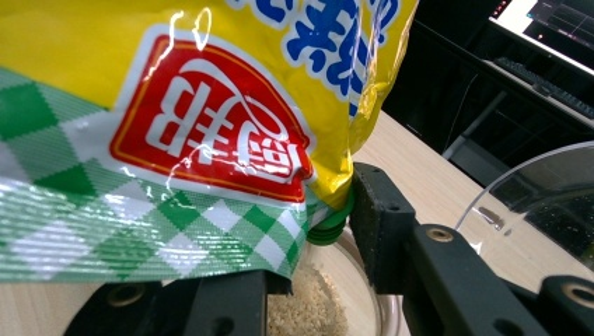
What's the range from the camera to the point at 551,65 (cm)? 132.2 centimetres or so.
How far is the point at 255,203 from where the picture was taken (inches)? Around 2.6 inches.
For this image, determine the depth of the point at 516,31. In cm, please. It's roughly 129.5 centimetres from the lens.
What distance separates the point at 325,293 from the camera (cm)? Depth: 11.4 centimetres.
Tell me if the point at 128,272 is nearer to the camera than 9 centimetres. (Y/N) Y
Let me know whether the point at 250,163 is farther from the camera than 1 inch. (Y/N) Y
